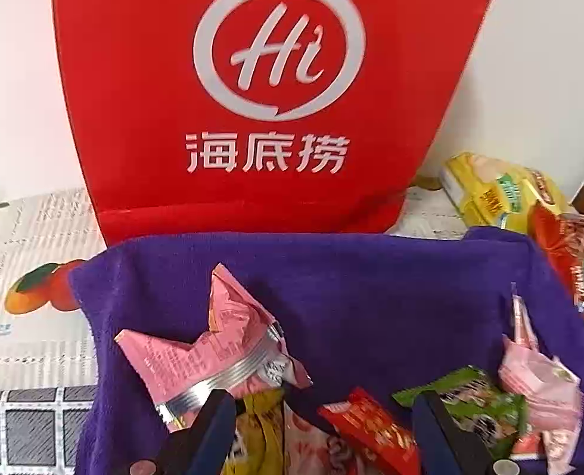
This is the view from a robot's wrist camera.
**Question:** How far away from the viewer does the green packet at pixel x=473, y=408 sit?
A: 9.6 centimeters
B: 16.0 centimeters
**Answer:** B

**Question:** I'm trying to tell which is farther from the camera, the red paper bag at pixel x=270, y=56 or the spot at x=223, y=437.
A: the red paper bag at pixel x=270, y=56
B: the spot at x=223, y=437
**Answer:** A

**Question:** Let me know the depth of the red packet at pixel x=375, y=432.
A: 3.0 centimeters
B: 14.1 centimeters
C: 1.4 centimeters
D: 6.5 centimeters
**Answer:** B

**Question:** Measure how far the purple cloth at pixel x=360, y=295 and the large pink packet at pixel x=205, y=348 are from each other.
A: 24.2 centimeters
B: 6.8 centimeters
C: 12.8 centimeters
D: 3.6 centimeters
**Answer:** C

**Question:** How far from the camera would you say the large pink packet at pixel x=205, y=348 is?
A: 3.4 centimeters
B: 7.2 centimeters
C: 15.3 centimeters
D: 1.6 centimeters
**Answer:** C

